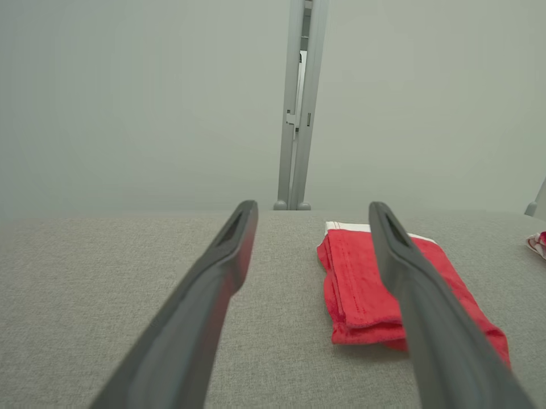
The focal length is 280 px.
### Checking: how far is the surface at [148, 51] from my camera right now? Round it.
0.63 m

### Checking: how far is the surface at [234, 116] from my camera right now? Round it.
0.72 m

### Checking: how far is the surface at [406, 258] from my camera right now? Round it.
0.08 m

